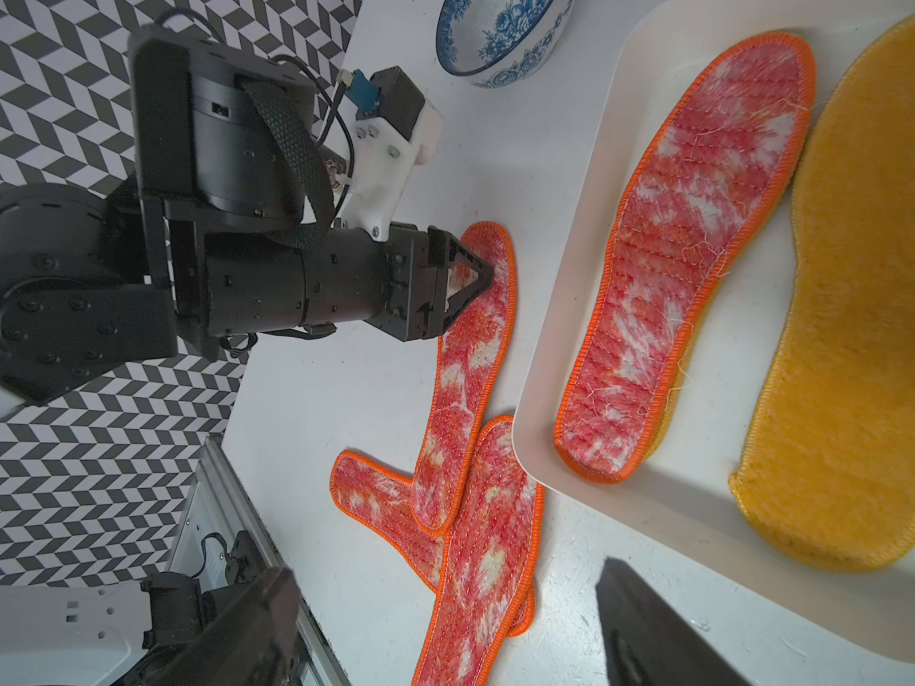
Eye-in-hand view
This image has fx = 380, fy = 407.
With sorted(objs, key=lambda o: -o.x), would the yellow insole at x=835, y=477 appear after or before a detection at the image's centre column?
Answer:
before
To tap the yellow insole at x=835, y=477 on the edge farthest from the gripper, which edge should the gripper aim for, left or right as seen by the camera?
Answer:
right
